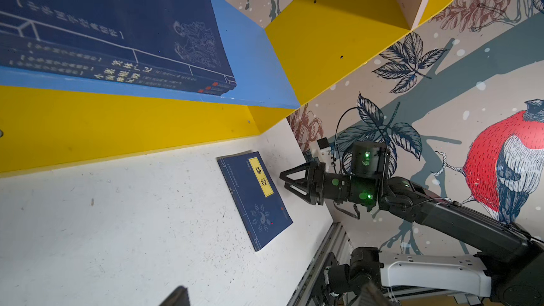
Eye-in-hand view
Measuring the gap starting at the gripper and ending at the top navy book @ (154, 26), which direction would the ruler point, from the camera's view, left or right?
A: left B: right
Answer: A
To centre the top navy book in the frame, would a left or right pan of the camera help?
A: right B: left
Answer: B
